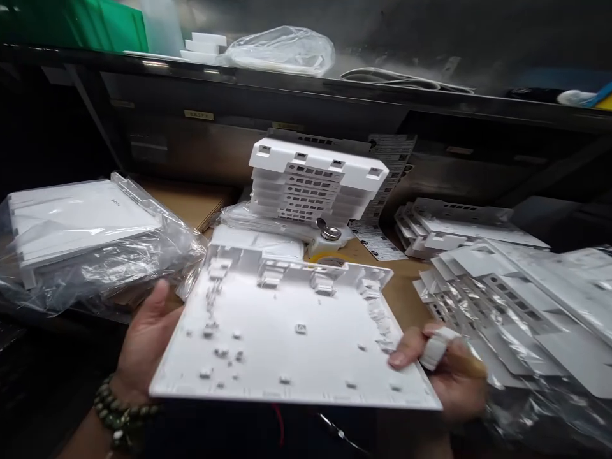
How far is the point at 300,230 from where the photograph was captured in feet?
1.647

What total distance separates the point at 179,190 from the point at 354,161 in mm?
537

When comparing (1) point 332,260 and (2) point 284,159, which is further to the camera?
(1) point 332,260

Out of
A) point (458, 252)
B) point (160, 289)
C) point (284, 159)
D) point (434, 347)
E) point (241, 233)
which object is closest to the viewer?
point (160, 289)

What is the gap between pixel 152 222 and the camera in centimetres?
23.0

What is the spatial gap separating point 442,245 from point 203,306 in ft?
1.721

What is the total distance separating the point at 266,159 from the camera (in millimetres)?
334

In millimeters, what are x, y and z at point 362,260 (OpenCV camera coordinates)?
(132, 100, 524)

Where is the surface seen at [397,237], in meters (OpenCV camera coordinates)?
(0.249, 0.029, 0.634)

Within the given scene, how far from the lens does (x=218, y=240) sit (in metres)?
0.441

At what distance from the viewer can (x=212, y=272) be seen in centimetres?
20.7

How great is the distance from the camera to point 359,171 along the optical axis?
0.353 metres

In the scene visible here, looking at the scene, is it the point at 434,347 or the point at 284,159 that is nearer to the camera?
the point at 434,347

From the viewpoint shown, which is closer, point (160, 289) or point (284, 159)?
point (160, 289)

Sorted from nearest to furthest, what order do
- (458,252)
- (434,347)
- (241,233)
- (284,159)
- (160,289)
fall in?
(160,289), (434,347), (284,159), (458,252), (241,233)

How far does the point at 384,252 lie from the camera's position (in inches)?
22.72

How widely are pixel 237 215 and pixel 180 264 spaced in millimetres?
216

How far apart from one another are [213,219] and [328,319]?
41.0 cm

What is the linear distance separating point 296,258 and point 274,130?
0.371 meters

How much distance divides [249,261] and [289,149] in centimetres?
25.7

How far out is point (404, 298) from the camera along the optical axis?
1.553 ft

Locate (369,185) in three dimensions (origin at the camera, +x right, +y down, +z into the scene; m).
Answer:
(0.103, -0.099, 0.367)

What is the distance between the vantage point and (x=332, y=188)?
38.7cm
